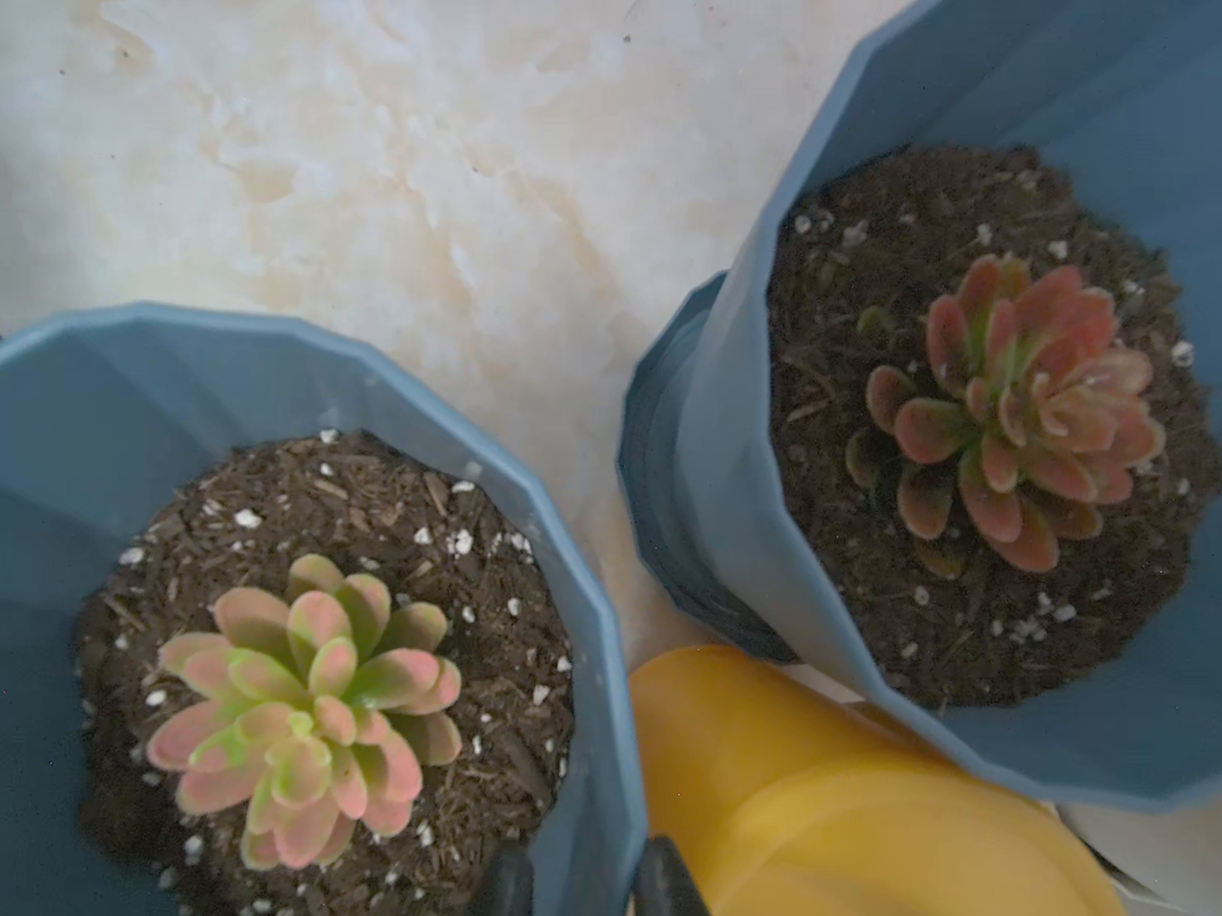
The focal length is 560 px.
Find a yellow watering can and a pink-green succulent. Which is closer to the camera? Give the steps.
Yellow watering can: at (881, 876), depth ~ 10.1 cm
Pink-green succulent: at (323, 679), depth ~ 12.2 cm
Compare the depths: 10.1 < 12.2
Closer to the camera: yellow watering can
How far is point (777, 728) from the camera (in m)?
0.121
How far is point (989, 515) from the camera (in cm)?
11.7
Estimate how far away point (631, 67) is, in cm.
21.8
